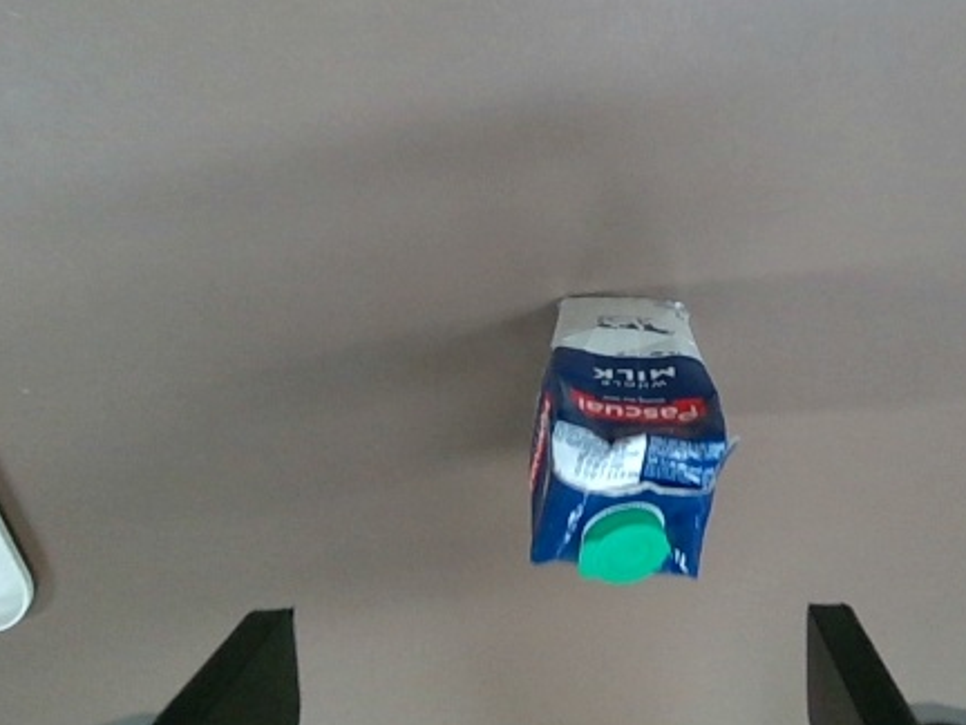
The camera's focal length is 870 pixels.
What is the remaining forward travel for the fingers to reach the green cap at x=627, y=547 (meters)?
0.152 meters from the fingertips.
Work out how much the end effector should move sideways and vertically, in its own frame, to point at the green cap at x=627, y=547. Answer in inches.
Go 0.7 inches right and 1.9 inches down.
